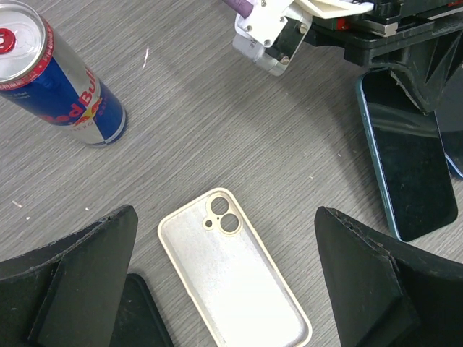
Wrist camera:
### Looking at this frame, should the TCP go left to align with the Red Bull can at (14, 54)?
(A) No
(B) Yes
B

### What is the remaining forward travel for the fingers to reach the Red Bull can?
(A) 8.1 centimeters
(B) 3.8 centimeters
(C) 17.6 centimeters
A

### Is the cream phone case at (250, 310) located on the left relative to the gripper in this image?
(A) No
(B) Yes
A

